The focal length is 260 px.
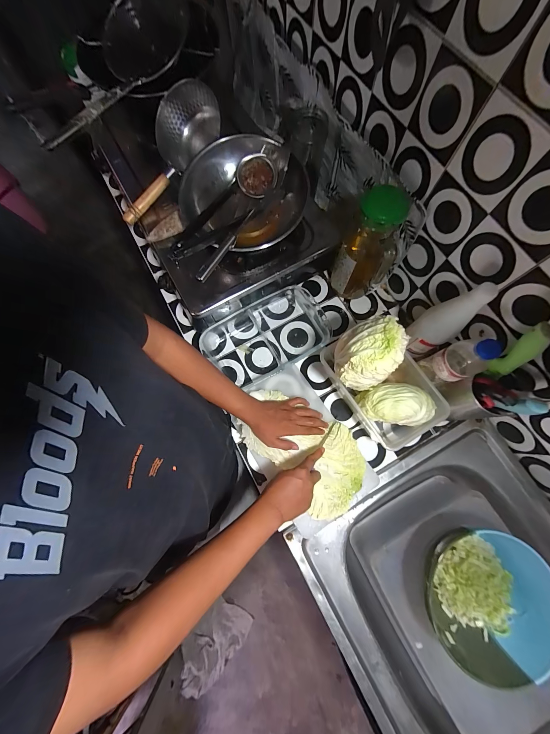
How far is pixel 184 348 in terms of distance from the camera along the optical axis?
44.0 centimetres

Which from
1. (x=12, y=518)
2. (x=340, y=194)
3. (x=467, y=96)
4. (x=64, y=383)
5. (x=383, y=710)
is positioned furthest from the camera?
(x=340, y=194)

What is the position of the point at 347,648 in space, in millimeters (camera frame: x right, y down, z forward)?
(133, 514, 480)

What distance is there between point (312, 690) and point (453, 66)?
187.4cm

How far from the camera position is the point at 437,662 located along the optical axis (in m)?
0.453

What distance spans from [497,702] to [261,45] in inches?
53.56

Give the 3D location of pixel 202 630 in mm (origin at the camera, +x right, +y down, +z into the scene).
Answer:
(-309, 1131, 1127)

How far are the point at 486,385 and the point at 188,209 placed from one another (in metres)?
0.609

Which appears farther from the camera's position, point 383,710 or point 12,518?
point 383,710

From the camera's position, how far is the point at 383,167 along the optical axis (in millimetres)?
476

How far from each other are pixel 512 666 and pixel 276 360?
0.631m

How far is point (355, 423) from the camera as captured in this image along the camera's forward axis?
23.36 inches

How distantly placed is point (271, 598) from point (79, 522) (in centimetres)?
133.3

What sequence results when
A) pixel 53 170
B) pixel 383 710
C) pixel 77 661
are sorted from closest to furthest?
pixel 77 661 < pixel 383 710 < pixel 53 170

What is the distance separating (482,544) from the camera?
0.453 meters

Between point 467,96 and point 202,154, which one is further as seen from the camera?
point 202,154

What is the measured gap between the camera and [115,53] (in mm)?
641

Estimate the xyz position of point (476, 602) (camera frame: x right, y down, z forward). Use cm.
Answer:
(33.6, 39.2, 43.7)

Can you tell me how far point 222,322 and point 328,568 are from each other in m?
0.561

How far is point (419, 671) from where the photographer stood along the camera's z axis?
53.3 centimetres

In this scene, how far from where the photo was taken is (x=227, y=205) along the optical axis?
21.87 inches

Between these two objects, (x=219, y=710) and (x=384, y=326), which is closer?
(x=384, y=326)

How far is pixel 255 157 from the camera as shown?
50.7 centimetres
